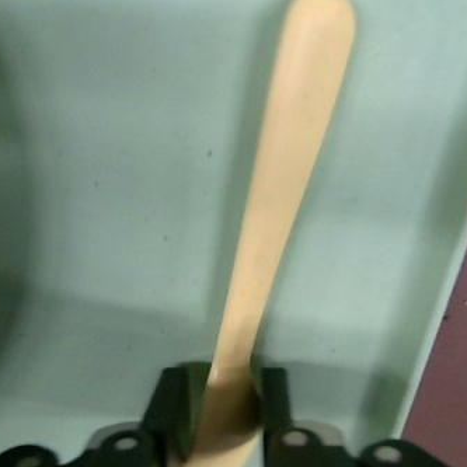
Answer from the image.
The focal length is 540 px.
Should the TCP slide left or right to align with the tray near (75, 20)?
Left
